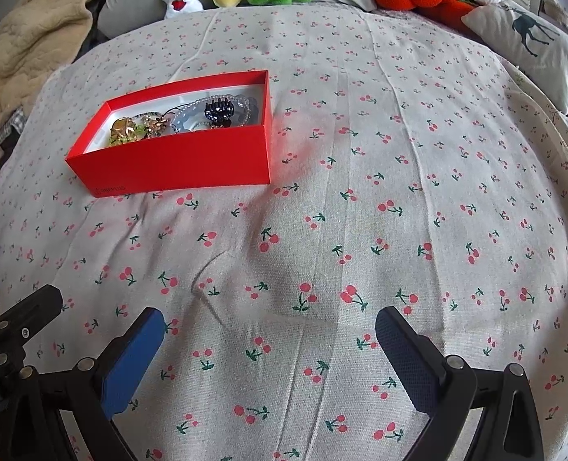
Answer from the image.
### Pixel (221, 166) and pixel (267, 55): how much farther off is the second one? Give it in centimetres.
~12.1 cm

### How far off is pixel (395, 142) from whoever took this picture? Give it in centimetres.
~21.1 cm

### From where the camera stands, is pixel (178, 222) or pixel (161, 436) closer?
pixel (161, 436)

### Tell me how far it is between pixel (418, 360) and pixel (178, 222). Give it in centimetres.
~17.8 cm

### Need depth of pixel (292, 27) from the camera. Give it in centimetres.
~33.7 cm

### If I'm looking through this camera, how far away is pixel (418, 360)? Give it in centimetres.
~6.7 cm

